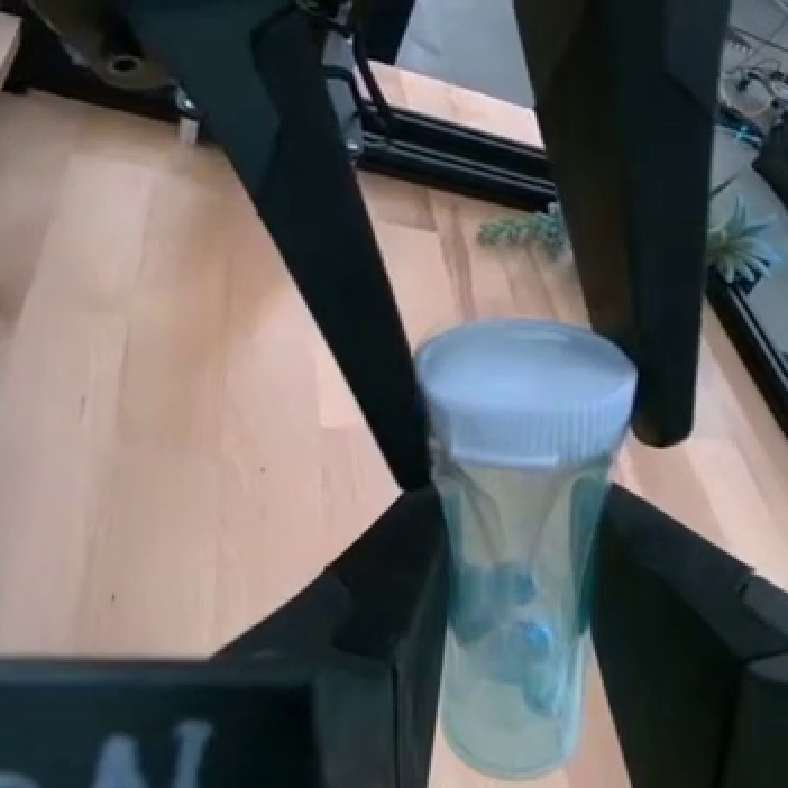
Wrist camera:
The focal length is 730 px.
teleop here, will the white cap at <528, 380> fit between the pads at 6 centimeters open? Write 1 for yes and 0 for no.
1
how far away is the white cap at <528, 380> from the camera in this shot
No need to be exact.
I'd say 8 centimeters.
